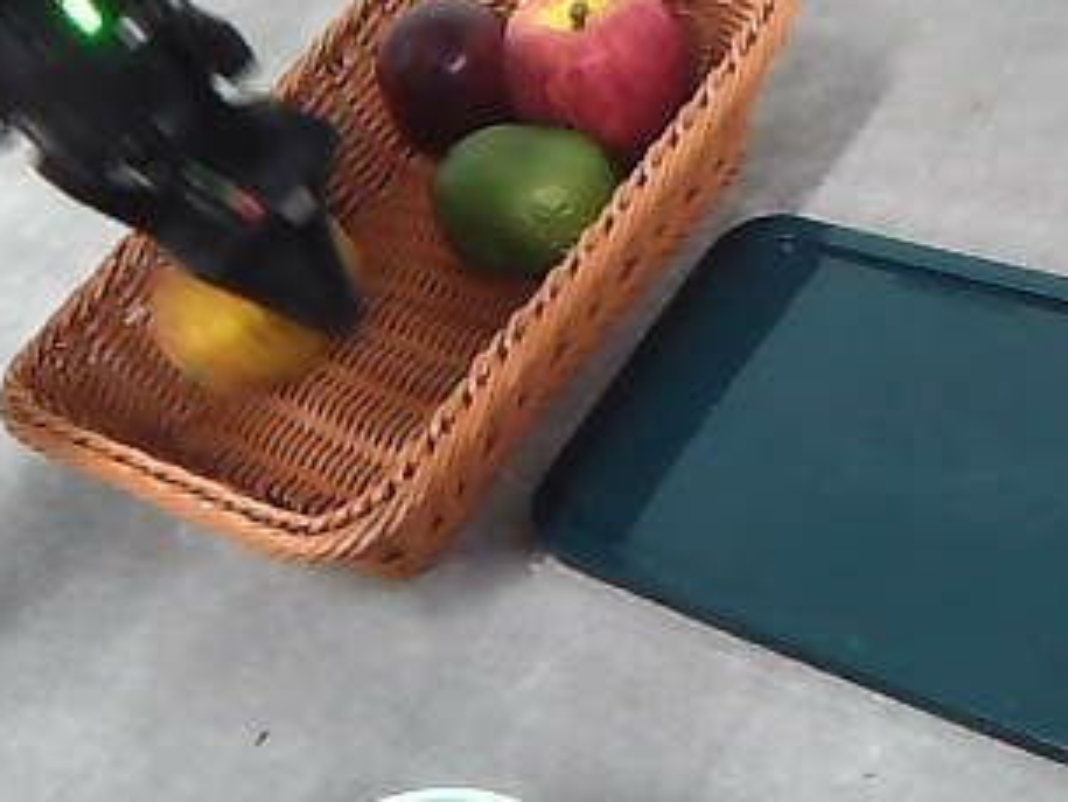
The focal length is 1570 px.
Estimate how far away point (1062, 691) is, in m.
0.438
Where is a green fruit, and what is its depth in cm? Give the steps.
Location: (523, 187)
Opposite edges: (462, 256), (568, 130)
Apparent size = √((568 - 462)² + (256 - 130)²) = 165 px
True size ≈ 6.0 cm
Distance from the camera = focal length × true size / apparent size = 1570 × 6.0 / 165 = 57.1 cm
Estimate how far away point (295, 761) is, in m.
0.507
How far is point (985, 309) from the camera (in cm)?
53.2
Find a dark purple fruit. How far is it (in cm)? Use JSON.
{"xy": [435, 54], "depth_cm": 60.7}
